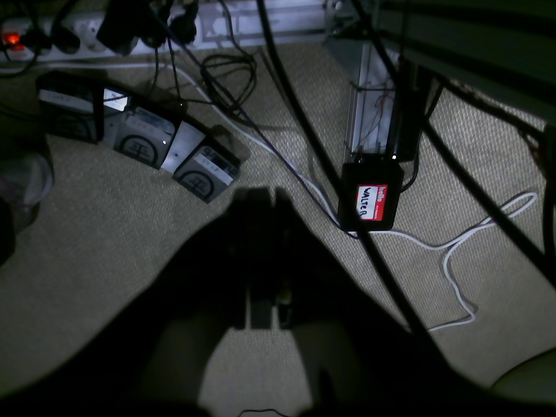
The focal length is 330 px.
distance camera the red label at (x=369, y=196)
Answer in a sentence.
The depth is 639 millimeters.

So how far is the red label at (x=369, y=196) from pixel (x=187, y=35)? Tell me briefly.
approx 413 millimeters

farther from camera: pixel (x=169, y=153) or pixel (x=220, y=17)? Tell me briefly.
Probably pixel (x=169, y=153).

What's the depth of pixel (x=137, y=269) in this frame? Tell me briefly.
Around 809 millimeters.

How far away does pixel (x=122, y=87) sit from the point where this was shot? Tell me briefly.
Close to 564 millimeters.

